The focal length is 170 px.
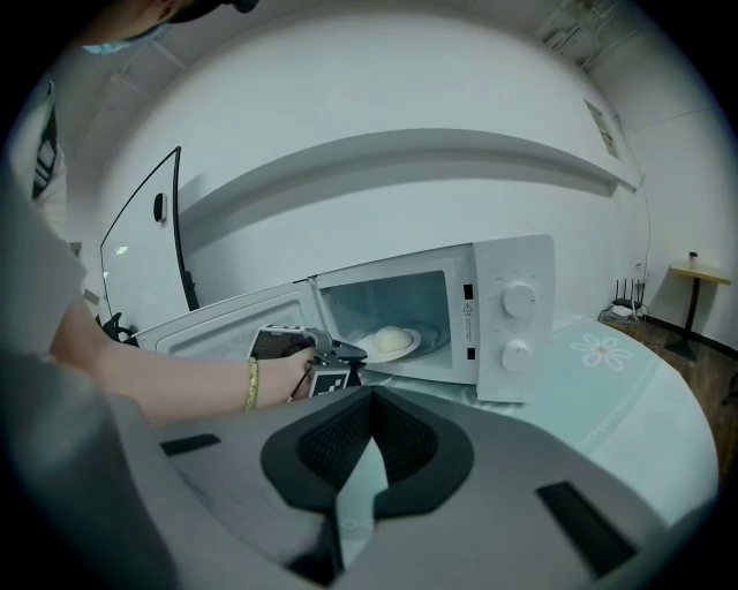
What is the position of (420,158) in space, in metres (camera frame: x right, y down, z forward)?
(0.230, -0.641, 0.665)

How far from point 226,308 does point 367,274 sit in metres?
0.26

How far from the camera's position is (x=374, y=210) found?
0.71 m

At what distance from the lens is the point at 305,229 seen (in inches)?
28.09

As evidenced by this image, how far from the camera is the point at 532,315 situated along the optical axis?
167 mm

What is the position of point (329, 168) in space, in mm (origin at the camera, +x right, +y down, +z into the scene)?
(-185, -576, 668)

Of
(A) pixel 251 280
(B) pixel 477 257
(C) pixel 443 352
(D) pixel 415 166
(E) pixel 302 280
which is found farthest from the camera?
(A) pixel 251 280

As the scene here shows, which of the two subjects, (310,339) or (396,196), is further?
(396,196)

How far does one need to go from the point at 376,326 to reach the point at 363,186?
0.60m

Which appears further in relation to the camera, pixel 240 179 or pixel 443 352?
pixel 240 179

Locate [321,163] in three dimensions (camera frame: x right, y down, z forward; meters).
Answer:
(-0.213, -0.577, 0.627)

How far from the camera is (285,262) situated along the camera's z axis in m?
0.73

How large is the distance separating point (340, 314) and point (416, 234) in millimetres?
500

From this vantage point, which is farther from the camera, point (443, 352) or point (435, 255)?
point (443, 352)

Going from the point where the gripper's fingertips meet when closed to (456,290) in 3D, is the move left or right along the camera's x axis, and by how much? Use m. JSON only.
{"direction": "right", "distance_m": 0.135}

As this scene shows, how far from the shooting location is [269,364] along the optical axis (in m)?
0.19

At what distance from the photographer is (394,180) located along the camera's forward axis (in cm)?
68.4

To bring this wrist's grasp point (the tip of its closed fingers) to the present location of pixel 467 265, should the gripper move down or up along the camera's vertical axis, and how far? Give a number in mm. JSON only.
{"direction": "up", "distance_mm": 97}

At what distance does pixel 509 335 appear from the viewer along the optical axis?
0.622 ft

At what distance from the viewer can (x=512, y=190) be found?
2.252 feet

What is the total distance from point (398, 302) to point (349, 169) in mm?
620

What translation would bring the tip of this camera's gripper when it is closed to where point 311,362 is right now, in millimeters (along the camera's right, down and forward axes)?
(-69, 32, 104)

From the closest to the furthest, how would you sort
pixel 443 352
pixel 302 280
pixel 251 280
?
pixel 443 352
pixel 302 280
pixel 251 280

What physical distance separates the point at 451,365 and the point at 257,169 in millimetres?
912

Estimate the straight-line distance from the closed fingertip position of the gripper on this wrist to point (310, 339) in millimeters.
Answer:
162

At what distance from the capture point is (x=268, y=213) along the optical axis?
69.6 cm

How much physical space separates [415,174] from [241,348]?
2.911ft
